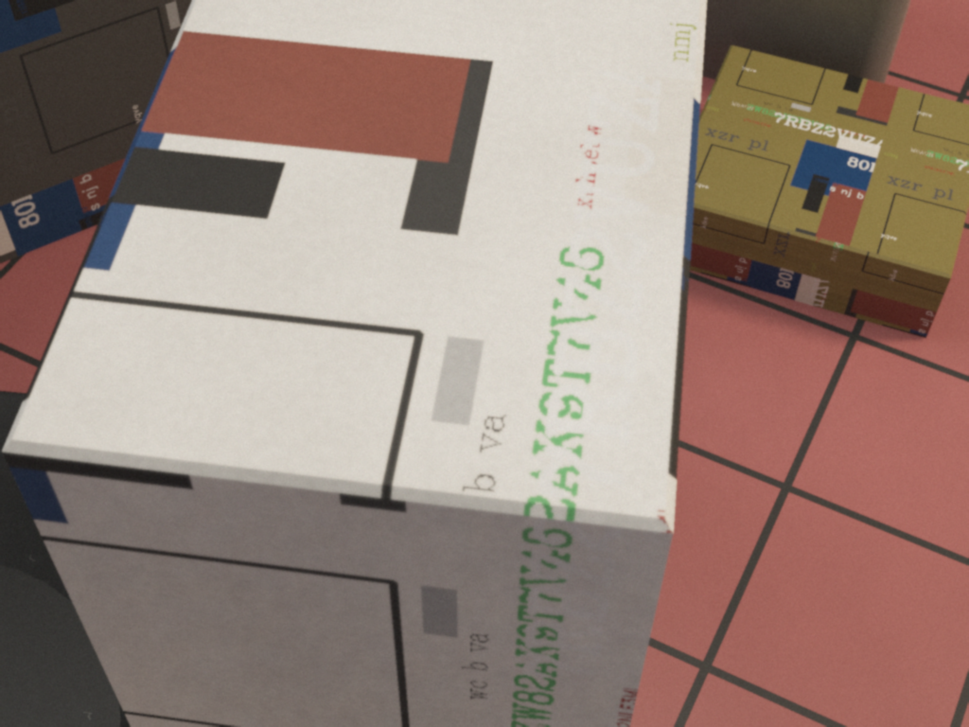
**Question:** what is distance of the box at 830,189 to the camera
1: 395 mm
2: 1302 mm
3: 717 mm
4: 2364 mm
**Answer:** 1

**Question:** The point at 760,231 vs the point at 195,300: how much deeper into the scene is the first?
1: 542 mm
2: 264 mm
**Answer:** 2

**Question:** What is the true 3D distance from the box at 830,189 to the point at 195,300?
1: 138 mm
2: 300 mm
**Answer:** 2

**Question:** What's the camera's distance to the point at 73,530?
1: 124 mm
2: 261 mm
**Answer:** 1

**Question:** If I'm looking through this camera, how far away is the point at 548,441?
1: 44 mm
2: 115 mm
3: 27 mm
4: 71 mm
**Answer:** 2

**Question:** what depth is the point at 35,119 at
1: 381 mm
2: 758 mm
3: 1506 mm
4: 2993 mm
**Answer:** 1

